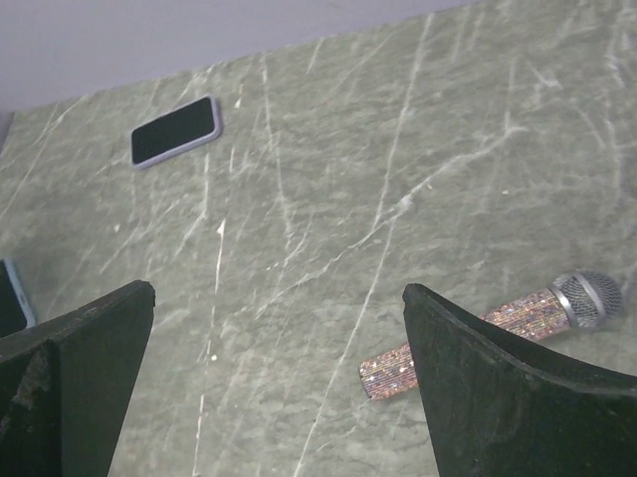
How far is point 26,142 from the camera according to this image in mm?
754

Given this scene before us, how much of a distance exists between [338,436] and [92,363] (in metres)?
0.373

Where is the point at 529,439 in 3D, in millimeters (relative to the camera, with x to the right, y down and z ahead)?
(34, 32, 71)

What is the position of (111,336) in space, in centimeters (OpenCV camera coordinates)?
(-5.7, 2.7, 11.5)

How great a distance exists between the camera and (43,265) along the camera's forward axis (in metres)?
0.631

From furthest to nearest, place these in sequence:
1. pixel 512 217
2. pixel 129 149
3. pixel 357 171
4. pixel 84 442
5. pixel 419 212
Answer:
pixel 129 149, pixel 357 171, pixel 419 212, pixel 512 217, pixel 84 442

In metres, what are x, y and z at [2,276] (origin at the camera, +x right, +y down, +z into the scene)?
(-0.493, 0.060, 0.639)

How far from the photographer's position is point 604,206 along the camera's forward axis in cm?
43.1

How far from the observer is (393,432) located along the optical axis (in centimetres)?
41.5

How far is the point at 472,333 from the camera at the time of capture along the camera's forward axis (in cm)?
9.8

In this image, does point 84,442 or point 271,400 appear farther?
point 271,400

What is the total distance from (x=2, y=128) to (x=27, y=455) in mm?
969

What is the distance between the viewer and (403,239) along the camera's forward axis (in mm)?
478

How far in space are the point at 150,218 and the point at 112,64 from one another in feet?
0.948

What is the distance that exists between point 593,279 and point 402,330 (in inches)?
6.78

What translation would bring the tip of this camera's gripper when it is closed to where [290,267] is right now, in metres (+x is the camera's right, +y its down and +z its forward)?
(-0.019, 0.016, 0.359)

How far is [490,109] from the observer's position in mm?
501

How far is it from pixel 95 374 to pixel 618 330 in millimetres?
432

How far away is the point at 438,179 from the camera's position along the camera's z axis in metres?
0.490

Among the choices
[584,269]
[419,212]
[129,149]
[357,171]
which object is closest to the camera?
[584,269]

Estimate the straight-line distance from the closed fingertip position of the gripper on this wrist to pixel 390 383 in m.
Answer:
0.286

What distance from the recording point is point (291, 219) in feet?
1.738

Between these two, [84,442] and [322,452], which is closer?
[84,442]

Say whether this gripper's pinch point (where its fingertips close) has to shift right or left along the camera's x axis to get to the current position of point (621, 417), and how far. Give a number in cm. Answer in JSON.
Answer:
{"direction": "right", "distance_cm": 5.0}

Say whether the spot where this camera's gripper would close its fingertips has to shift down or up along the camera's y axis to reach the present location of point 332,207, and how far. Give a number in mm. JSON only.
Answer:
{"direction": "up", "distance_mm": 55}

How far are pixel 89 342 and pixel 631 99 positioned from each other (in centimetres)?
54.5

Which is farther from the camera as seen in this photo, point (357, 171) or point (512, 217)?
point (357, 171)
